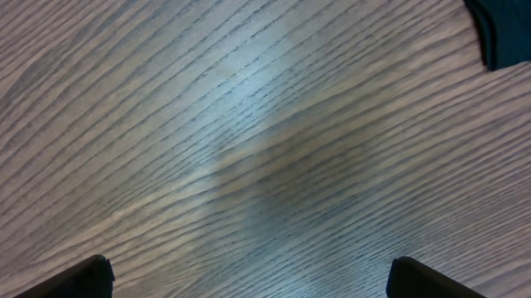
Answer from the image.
Give the two-axis move, ignoring depth, that centers the gripper on the fabric at pixel 507,18.
Right 14.8 centimetres; up 7.7 centimetres.
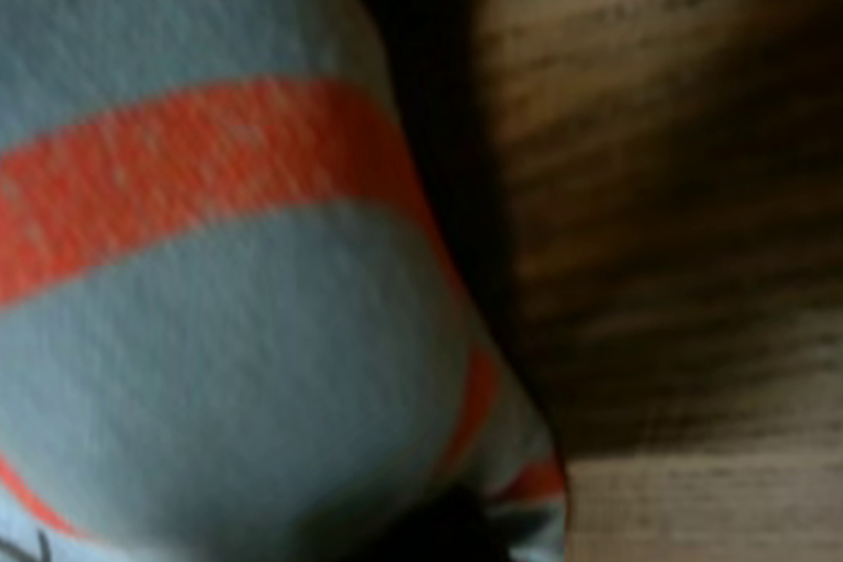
Give the two-axis move, ignoring depth, that centers the gripper on the fabric at pixel 113,367.
Left 2.6 centimetres; up 3.5 centimetres.
